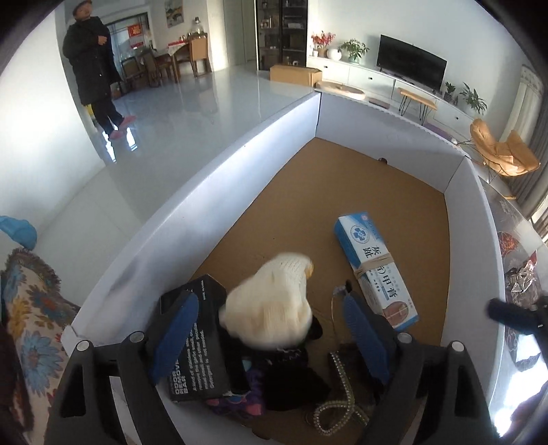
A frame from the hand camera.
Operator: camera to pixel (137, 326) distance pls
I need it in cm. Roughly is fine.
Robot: 16 centimeters
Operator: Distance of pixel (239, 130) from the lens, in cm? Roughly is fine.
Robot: 157 centimeters
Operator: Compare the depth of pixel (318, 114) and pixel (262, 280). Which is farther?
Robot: pixel (318, 114)
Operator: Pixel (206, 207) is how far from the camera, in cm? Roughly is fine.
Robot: 20 centimeters
